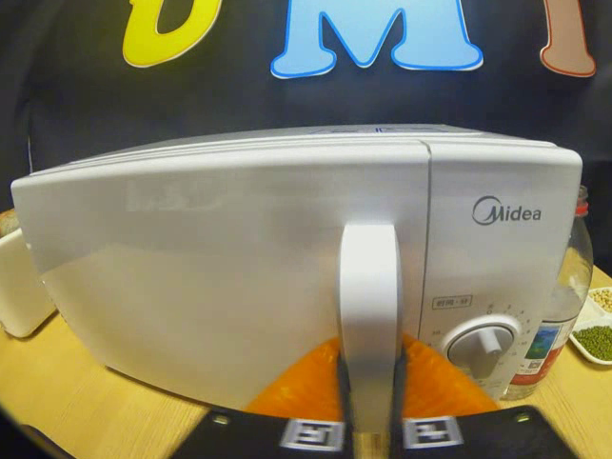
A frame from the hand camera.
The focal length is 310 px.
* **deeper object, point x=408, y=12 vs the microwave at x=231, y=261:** Point x=408, y=12.
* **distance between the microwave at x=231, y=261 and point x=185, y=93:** 53.0 centimetres.
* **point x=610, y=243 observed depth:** 37.5 centimetres.
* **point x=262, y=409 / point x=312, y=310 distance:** 5.7 centimetres.
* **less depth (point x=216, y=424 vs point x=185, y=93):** Point x=216, y=424.
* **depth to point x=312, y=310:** 13.3 centimetres.
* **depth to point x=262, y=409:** 8.7 centimetres.
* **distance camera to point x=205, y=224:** 12.4 centimetres.
